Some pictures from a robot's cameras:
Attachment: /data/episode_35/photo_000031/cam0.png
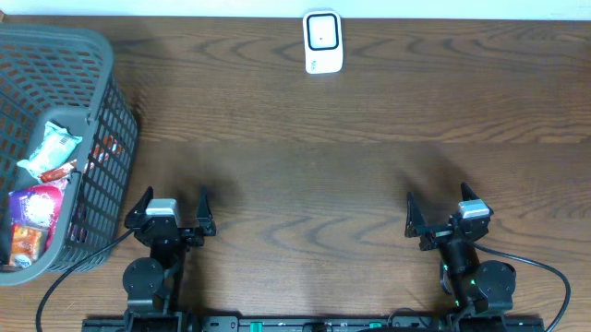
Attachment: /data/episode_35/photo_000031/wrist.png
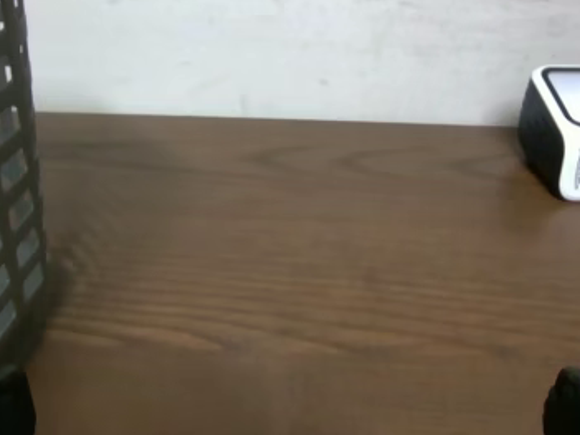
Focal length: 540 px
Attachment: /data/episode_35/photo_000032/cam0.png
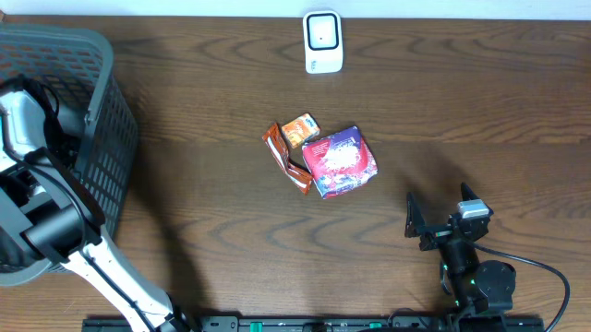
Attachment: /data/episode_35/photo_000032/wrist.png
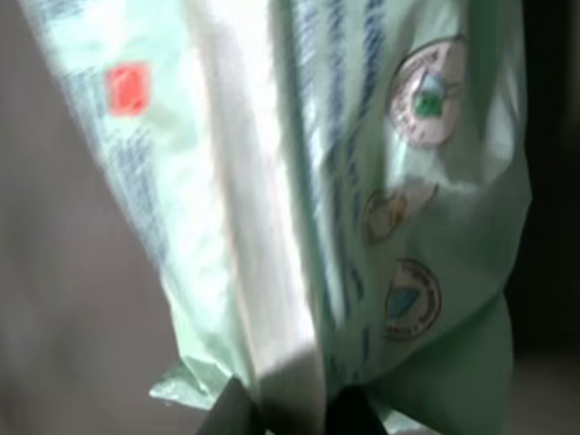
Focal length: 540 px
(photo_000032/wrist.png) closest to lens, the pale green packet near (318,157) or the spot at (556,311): the pale green packet near (318,157)
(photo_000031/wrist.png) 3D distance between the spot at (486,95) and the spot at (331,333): 38.0 cm
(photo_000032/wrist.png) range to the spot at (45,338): 14.2 cm
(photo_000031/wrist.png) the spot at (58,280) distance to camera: 37.2 cm
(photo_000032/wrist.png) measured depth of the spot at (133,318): 12.9 cm
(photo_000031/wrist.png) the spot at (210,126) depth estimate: 58.9 cm
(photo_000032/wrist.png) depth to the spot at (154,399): 13.6 cm
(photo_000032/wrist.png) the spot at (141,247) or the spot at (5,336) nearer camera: the spot at (141,247)
